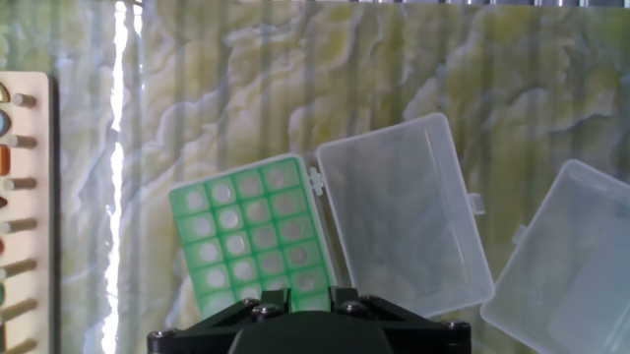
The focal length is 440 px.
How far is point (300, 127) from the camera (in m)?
0.409
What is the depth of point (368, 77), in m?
0.405
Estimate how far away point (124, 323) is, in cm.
42.0
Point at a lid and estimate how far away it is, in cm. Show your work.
Pixel: (399, 198)
Edges: (381, 130), (433, 315)
Size in pixels = √((433 - 381)² + (315 - 130)²) = 192 px
Actual size ≈ 17.5 cm
Distance = focal length × actual size / size in pixels = 440 × 17.5 / 192 = 40.1 cm
